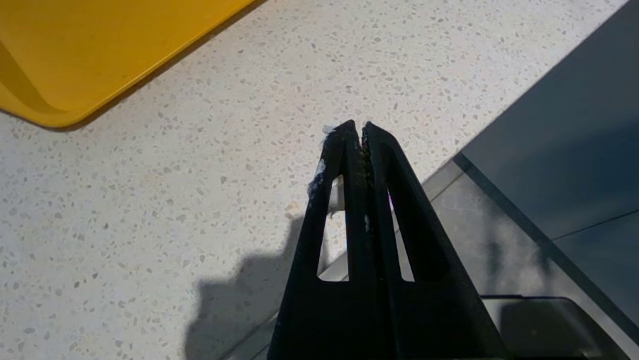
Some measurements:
### is the spot at pixel (317,32) more distant from the lens than the spot at pixel (208,282)
Return JSON.
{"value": true}

### How far away does the spot at pixel (123,314) sit from the point where this was shot (metres)? Return JSON.
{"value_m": 0.264}

### In terms of distance from the camera, by what margin does the spot at pixel (550,91) exceed the spot at pixel (53,304) (metres)? Return JSON.
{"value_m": 0.454}

### Check: the spot at pixel (240,113) nearer than 0.73 meters to camera? Return JSON.
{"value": true}

### depth of the spot at pixel (574,28)
Answer in metres. Return JSON.
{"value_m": 0.326}

### What distance is there between the spot at pixel (208,282) and the spot at pixel (240,113) (metres)? Return JSON.
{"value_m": 0.108}

